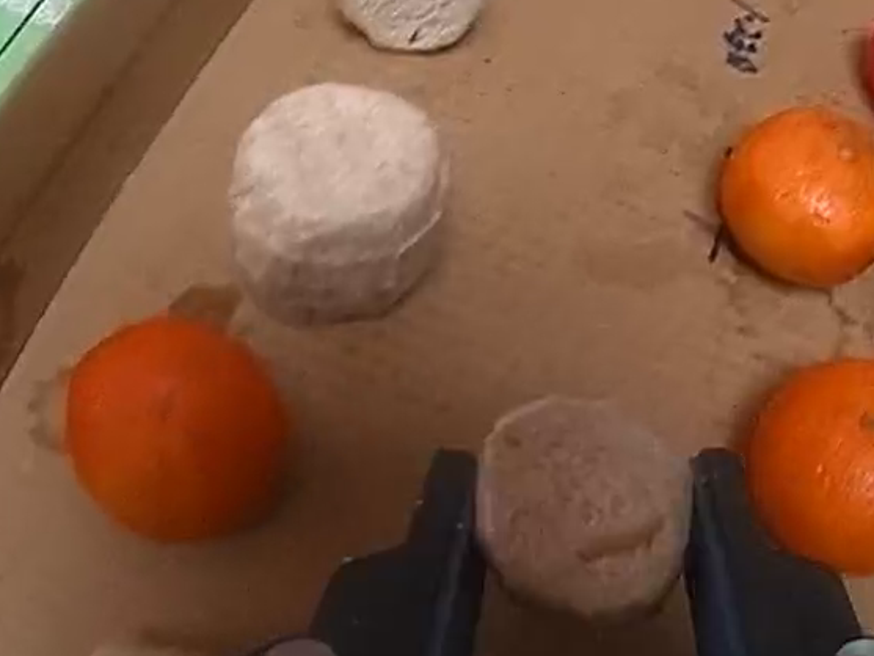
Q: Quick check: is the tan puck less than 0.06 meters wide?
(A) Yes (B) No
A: A
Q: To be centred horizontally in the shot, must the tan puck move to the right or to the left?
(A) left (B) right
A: A
